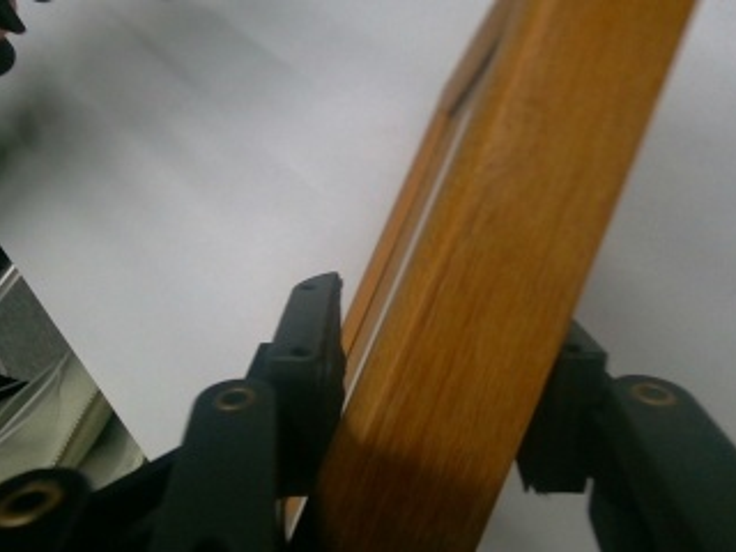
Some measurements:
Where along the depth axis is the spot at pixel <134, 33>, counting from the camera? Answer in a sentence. Relative to the camera, the spot at pixel <134, 33> sits at a depth of 260mm.
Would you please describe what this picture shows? A dark robotic gripper has its two fingers on either side of a brown wooden object above a plain white surface, with some blurry items at the lower left edge.
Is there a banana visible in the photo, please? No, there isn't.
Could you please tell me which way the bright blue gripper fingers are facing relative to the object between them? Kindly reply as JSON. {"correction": "The gripper fingers are black or dark grey, not bright blue.", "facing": "They face inward, one on each side of the object between them."}
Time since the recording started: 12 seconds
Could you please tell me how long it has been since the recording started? 12 seconds.
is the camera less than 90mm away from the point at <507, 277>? yes
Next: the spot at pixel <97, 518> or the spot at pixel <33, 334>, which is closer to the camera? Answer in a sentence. Between the spot at pixel <97, 518> and the spot at pixel <33, 334>, the one closer to the camera is the spot at pixel <97, 518>.
